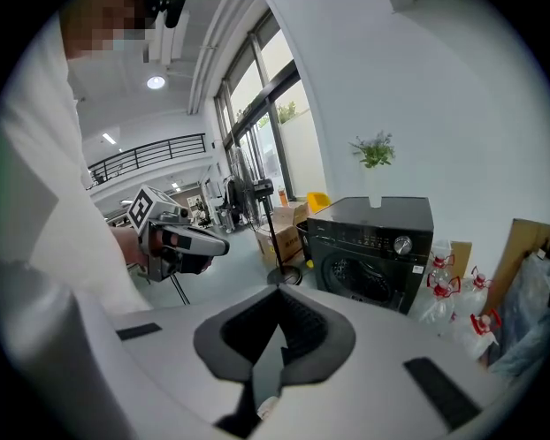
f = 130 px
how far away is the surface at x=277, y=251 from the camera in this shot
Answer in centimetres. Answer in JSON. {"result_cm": 137.1}
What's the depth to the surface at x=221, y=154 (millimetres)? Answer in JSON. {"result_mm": 3708}
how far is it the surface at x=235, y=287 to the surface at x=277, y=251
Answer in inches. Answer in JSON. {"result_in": 27.5}
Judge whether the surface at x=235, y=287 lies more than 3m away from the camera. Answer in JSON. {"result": false}
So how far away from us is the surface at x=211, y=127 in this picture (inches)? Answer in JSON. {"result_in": 136.7}
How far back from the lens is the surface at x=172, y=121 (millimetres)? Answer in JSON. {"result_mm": 3404}
